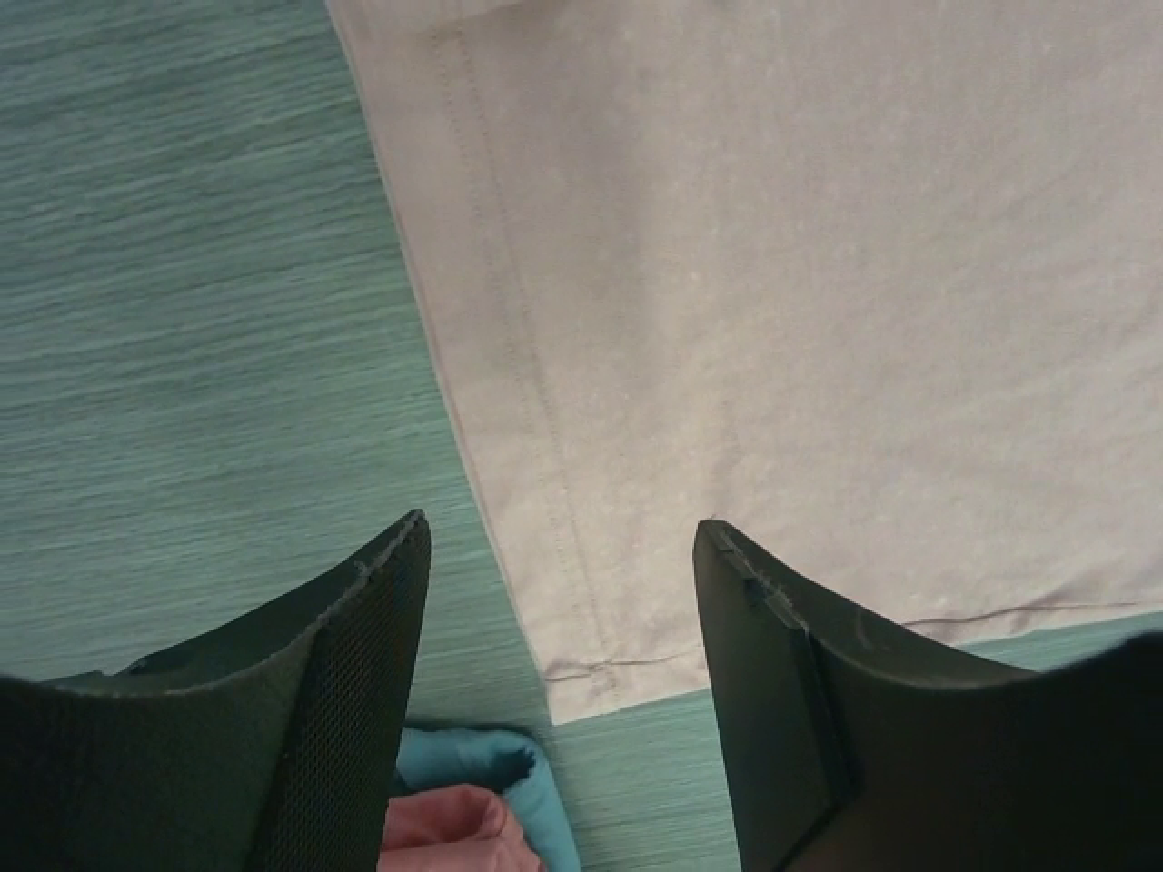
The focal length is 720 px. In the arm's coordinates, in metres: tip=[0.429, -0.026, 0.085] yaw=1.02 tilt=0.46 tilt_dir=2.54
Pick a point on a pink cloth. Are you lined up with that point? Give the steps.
Pink cloth: pixel (458, 827)
Spot straight below the gripper: (562, 405)
Error right in the picture ~ -0.037 m
Error up in the picture ~ -0.147 m
Picture right, in the arm's axes = (cos(yaw), sin(yaw)) = (cos(1.02), sin(1.02)) = (0.523, 0.852)
Picture up, in the arm's axes = (-sin(yaw), cos(yaw)) = (-0.852, 0.523)
Move = error right * picture right + error up * picture up = -0.037 * (0.523, 0.852) + (-0.147) * (-0.852, 0.523) = (0.106, -0.108) m
New position = tip + move = (0.429, -0.026) + (0.106, -0.108) = (0.535, -0.134) m
Length of the move = sqrt(0.106**2 + (-0.108)**2) = 0.151 m
Lined up (within 0.02 m)? 0.151 >= 0.02, so no
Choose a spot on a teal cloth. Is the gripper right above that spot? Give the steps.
Teal cloth: pixel (502, 762)
Spot straight below the gripper: (562, 405)
Error right in the picture ~ -0.023 m
Error up in the picture ~ -0.143 m
Picture right, in the arm's axes = (cos(yaw), sin(yaw)) = (cos(1.02), sin(1.02)) = (0.523, 0.852)
Picture up, in the arm's axes = (-sin(yaw), cos(yaw)) = (-0.852, 0.523)
Move = error right * picture right + error up * picture up = -0.023 * (0.523, 0.852) + (-0.143) * (-0.852, 0.523) = (0.110, -0.094) m
New position = tip + move = (0.429, -0.026) + (0.110, -0.094) = (0.539, -0.120) m
Length of the move = sqrt(0.110**2 + (-0.094)**2) = 0.145 m
Lined up (within 0.02 m)? 0.145 >= 0.02, so no
